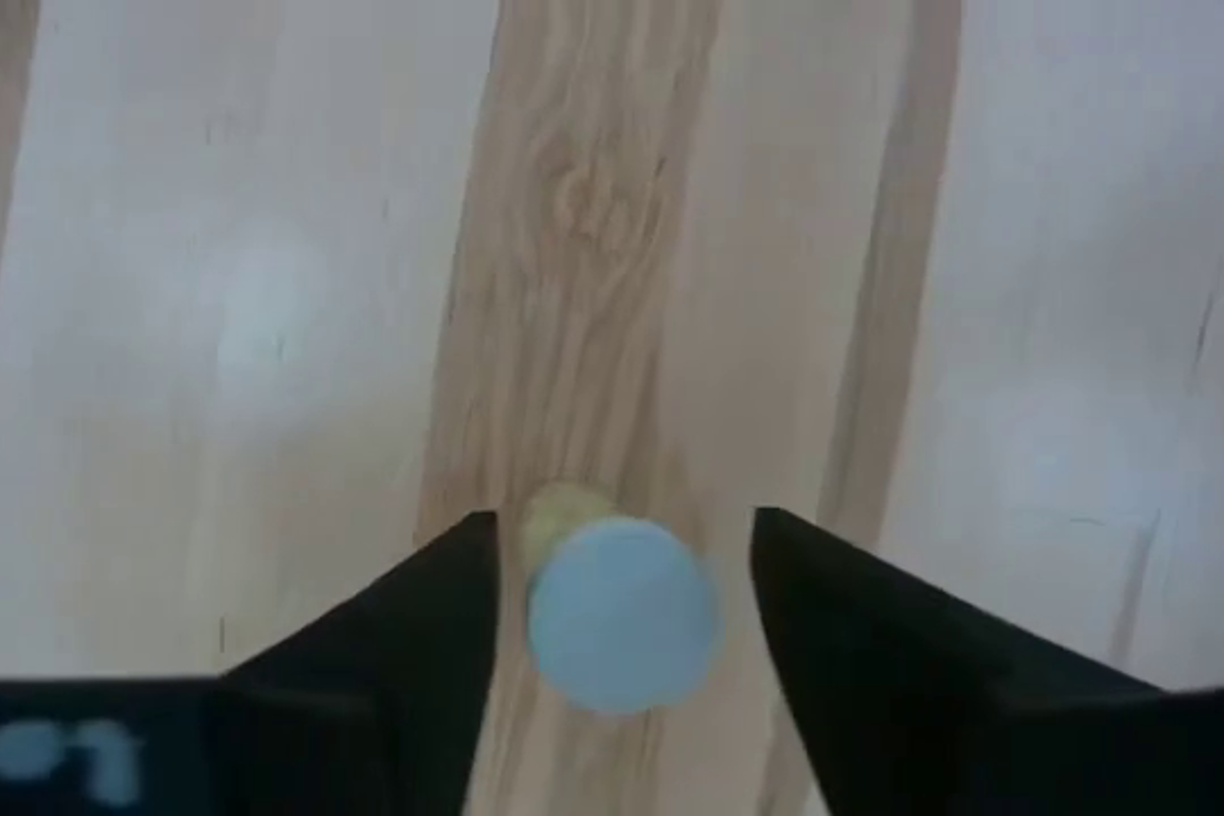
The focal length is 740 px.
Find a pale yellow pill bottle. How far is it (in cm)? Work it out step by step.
Pixel: (615, 601)
Opposite edges: (526, 604), (716, 590)
Span in the image = √((716 − 526)² + (604 − 590)²) = 191 px
Real span ≈ 2.8 cm
Depth = focal length × real span / span in the image = 740 × 2.8 / 191 = 10.8 cm
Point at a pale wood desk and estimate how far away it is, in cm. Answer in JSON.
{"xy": [177, 341], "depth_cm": 15.1}
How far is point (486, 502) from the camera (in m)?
0.163
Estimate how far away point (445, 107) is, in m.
0.156
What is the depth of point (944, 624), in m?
0.068
